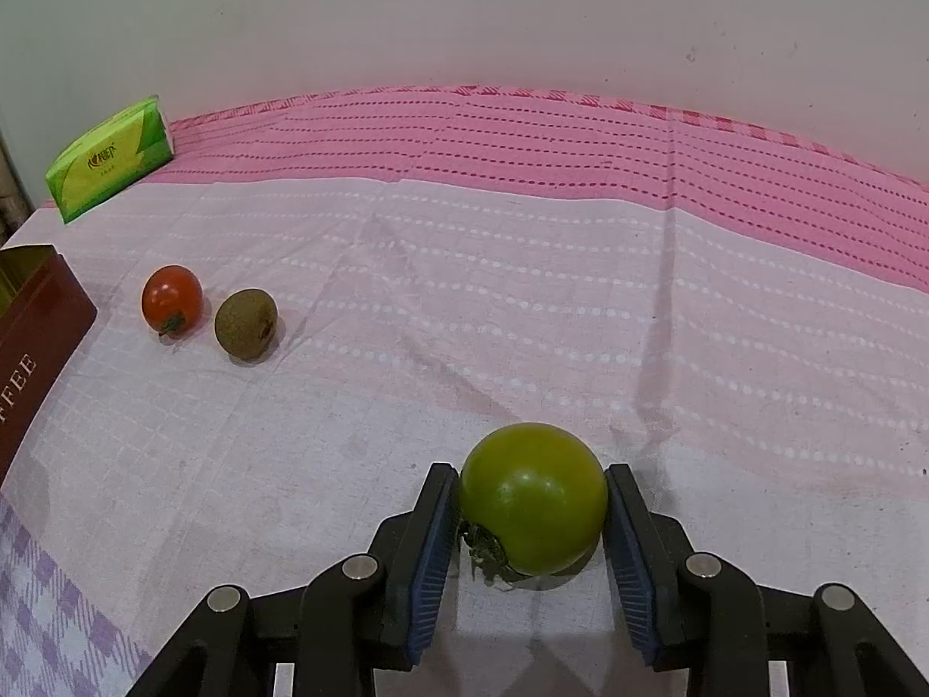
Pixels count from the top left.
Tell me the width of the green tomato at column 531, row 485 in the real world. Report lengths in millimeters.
32 mm
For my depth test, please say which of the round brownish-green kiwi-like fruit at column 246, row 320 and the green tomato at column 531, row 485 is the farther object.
the round brownish-green kiwi-like fruit
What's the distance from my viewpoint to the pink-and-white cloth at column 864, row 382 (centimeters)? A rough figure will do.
15 cm
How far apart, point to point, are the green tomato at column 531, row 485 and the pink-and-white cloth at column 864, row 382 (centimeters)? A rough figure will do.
14 cm
